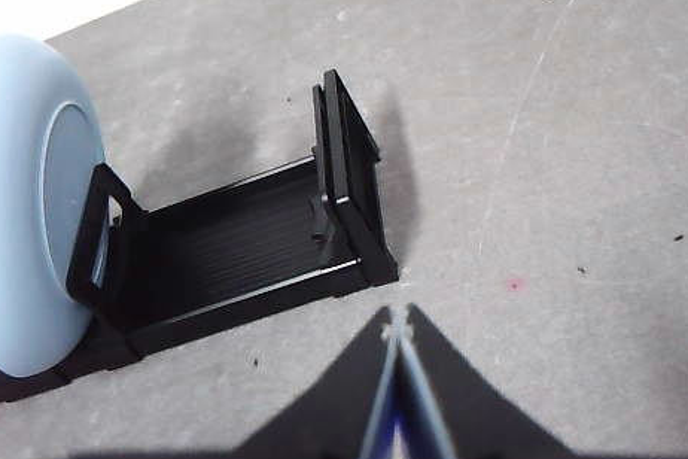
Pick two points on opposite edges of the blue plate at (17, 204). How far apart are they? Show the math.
Physical span ≈ 18.1 cm
Opposite edges: (5, 373), (36, 39)
Span in pixels = √((36 - 5)² + (373 - 39)²) = 335 px
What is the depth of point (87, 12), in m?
0.787
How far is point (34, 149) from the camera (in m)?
0.342
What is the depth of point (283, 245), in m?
0.445
